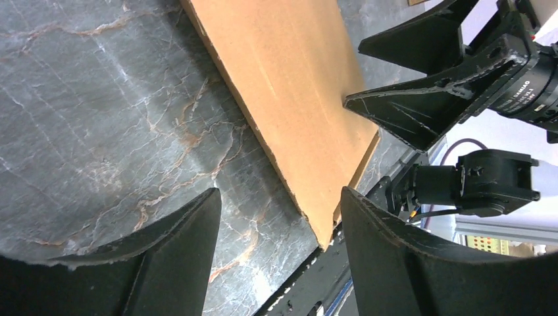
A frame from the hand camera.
Is pixel (172, 137) farther from the camera than pixel (324, 20), or is it the other way around?
Comparing pixel (172, 137) with pixel (324, 20), the object at greater depth is pixel (324, 20).
Is pixel (180, 179) farther from the camera than pixel (386, 99), or is it the other way around?
Comparing pixel (180, 179) with pixel (386, 99), the object at greater depth is pixel (386, 99).
Is pixel (421, 167) farther from the camera than pixel (495, 222), or is it the other way around?
Comparing pixel (421, 167) with pixel (495, 222), the object at greater depth is pixel (495, 222).
how far away is pixel (102, 229) from the camera in this shot
Answer in meters.
Pixel (102, 229) lies at roughly 0.137 metres from the camera.
Now find how far pixel (386, 99) is from pixel (180, 179). Answer in meters.
A straight line from pixel (180, 179) to pixel (386, 99) would be 0.167 metres long.
In the actual world, pixel (324, 20) is how far from pixel (421, 167), in meters?
The distance from pixel (324, 20) to pixel (421, 167) is 0.317 metres.
What's the as-the-crow-flies distance from pixel (172, 137) to pixel (102, 229), in meters?
Taking depth into account, pixel (172, 137) and pixel (102, 229) are 0.059 metres apart.
